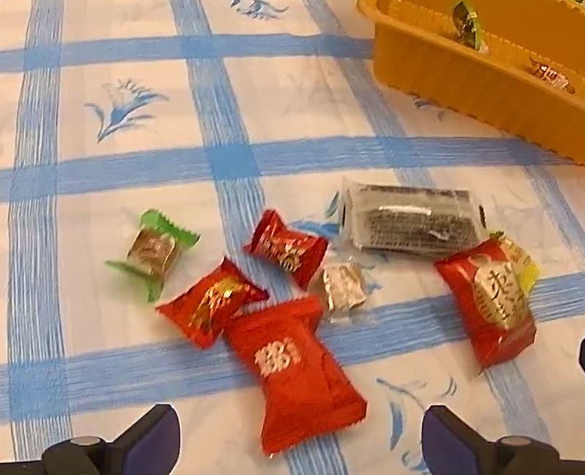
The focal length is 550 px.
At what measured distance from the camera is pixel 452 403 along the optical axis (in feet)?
0.831

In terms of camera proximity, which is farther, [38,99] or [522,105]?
[522,105]

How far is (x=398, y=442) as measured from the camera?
23.6cm

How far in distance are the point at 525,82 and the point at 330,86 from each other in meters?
0.136

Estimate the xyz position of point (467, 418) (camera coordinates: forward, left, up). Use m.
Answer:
(0.250, -0.086, -0.088)

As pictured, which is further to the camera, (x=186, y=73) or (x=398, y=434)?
(x=186, y=73)

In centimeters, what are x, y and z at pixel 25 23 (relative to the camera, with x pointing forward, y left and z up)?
(36.4, 20.4, 16.8)

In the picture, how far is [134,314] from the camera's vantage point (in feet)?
0.814

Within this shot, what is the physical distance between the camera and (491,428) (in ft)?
0.816

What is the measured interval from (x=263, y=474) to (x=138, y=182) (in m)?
0.168

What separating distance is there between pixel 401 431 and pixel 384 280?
3.24 inches

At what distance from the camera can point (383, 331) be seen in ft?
0.887

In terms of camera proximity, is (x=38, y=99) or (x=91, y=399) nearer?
(x=91, y=399)

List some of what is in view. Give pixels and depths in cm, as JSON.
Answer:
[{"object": "orange tray", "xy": [471, 88], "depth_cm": 36.8}, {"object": "red candy", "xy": [292, 379], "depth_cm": 22.1}]

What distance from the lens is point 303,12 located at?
17.20 inches

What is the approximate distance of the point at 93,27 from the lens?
1.223 ft

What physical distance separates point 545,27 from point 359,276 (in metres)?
0.378

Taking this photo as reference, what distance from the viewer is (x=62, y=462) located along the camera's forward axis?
8.5cm
